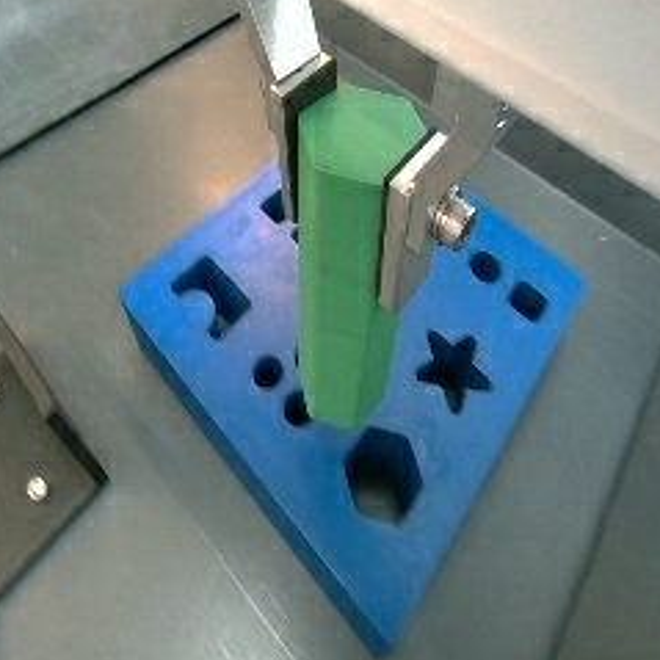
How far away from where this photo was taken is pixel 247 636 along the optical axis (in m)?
0.238

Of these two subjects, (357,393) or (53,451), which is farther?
(53,451)

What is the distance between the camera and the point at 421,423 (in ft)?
0.801

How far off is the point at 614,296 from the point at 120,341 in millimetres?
398

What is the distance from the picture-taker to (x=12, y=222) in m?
0.373

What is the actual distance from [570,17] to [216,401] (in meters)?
0.219

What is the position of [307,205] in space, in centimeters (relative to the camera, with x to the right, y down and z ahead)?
(-0.7, -2.8, 12.7)

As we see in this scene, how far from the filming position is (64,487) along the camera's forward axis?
10.53 inches

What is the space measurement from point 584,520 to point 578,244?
194 millimetres

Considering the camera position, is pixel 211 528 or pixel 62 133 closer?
pixel 211 528

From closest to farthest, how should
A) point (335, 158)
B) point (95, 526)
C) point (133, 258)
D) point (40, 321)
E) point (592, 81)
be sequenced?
point (592, 81) < point (335, 158) < point (95, 526) < point (40, 321) < point (133, 258)

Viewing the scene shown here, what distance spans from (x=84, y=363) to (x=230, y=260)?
125 millimetres

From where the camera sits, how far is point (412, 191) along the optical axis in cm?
10.8

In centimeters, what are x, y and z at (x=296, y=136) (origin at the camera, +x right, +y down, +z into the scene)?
(-1.0, -4.4, 13.1)

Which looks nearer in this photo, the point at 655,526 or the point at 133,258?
the point at 655,526

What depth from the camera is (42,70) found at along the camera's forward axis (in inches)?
16.68

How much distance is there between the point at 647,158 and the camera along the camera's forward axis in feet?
0.200

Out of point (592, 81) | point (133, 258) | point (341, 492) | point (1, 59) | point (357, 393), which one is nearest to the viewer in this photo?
point (592, 81)

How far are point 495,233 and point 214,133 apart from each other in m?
0.285

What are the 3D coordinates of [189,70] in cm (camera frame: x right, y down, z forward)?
(-16.1, -22.2, 48.7)

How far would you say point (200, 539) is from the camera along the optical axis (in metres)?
0.261

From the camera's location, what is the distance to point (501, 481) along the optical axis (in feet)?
0.928

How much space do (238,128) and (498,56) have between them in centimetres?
41.0
